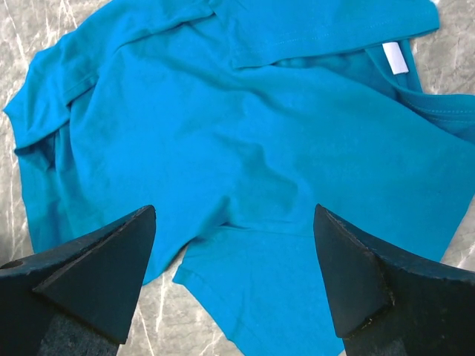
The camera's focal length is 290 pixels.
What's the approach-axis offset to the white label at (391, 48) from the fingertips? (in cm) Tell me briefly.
Still 15.2 cm.
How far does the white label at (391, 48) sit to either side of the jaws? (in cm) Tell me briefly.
Something like 12.5 cm right.
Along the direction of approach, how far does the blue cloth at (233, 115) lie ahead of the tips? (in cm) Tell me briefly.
Approximately 15.2 cm.
